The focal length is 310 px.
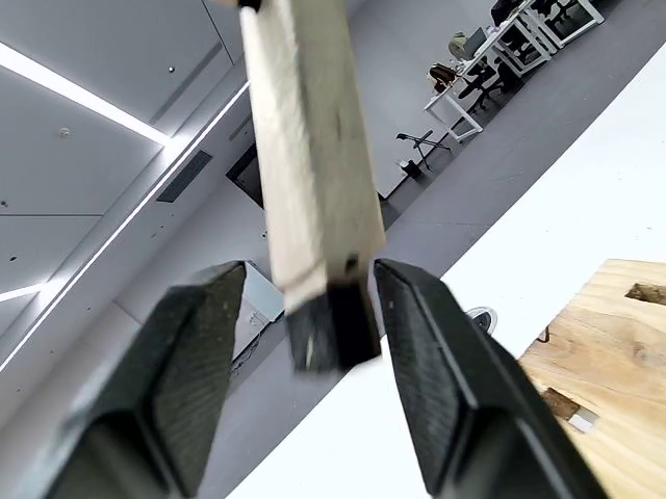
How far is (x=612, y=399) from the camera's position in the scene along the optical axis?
177 mm

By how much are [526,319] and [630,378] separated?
146 millimetres

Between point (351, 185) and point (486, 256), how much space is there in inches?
17.44

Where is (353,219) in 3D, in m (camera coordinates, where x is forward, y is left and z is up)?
(0.085, -0.007, 0.011)

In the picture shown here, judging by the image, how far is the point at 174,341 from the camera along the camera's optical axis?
57 mm

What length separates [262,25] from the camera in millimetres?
91

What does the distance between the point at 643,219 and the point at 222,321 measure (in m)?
0.38

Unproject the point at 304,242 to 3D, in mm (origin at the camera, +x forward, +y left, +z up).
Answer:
(85, 6, 5)

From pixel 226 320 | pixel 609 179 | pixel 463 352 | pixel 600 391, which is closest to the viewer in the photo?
pixel 463 352

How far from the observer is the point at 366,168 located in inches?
3.58

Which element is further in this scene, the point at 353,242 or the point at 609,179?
the point at 609,179

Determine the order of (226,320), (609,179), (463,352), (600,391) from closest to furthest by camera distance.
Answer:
1. (463,352)
2. (226,320)
3. (600,391)
4. (609,179)

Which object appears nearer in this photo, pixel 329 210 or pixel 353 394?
pixel 329 210

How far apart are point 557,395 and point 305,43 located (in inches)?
9.47

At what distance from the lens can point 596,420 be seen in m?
0.18

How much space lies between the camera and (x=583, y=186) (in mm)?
396

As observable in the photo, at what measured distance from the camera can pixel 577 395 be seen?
0.633 ft

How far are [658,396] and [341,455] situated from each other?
0.33 metres

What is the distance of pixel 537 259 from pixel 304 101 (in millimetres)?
389

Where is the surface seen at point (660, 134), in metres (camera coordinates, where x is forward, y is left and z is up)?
(0.347, -0.373, 0.142)

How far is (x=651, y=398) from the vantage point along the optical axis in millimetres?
163

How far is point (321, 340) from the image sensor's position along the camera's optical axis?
8.6 cm

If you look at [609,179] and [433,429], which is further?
[609,179]
